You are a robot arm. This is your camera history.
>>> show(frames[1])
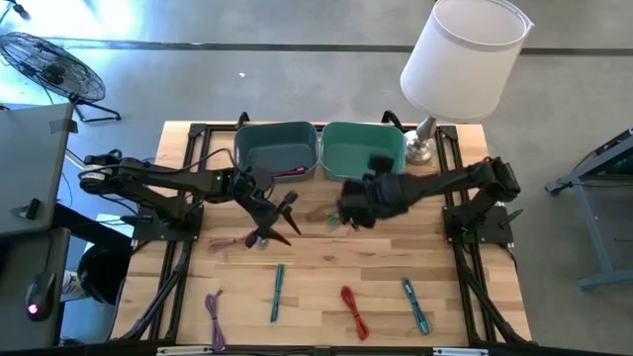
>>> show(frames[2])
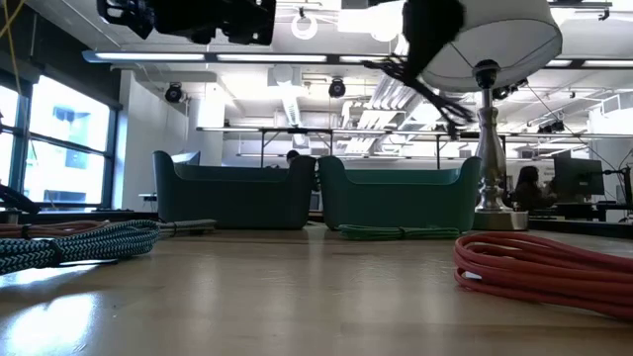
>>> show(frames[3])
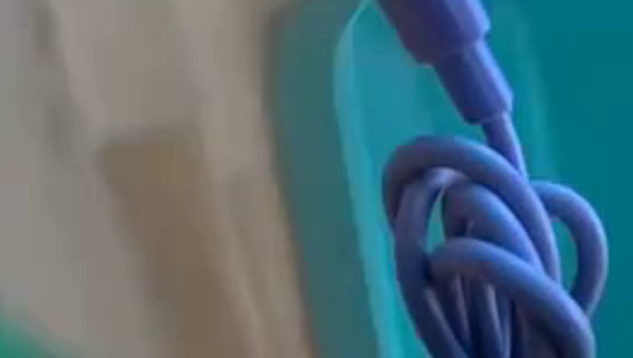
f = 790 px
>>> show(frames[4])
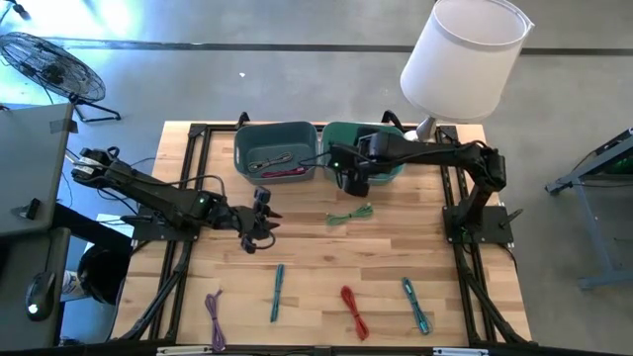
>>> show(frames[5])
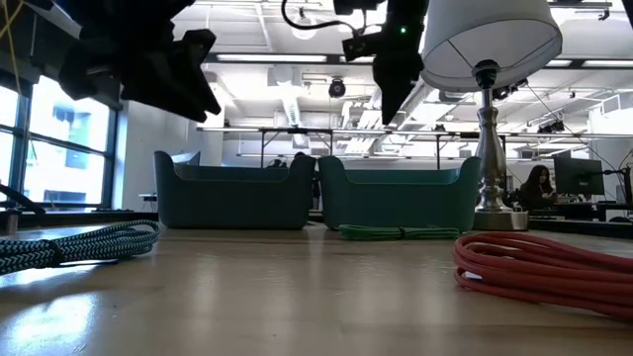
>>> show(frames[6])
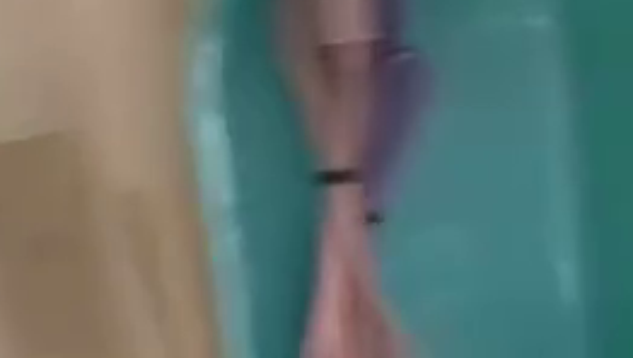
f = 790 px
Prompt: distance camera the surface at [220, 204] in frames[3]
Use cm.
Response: It's 32.0 centimeters away.

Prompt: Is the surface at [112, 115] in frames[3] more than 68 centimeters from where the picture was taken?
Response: No.

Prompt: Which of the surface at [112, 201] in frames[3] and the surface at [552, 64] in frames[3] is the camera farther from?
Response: I think the surface at [552, 64] in frames[3].

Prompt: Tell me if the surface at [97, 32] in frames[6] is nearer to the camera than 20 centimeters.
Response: No.

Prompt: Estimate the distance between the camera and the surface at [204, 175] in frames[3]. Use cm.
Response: That's 31.8 centimeters.

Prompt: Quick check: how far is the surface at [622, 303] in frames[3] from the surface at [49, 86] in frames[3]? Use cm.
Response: Close to 27.5 centimeters.

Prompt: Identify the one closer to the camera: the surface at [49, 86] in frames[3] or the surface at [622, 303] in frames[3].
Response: The nearer one is the surface at [49, 86] in frames[3].

